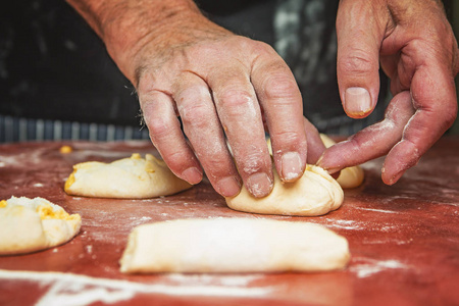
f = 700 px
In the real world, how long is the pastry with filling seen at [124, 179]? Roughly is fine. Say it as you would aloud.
Ninety-two millimetres.
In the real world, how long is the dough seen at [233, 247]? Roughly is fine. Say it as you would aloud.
One hundred fifteen millimetres.
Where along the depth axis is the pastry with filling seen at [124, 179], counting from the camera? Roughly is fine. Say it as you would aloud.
Five hundred ten millimetres.
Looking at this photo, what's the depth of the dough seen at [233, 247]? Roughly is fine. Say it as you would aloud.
Three hundred sixty-four millimetres.
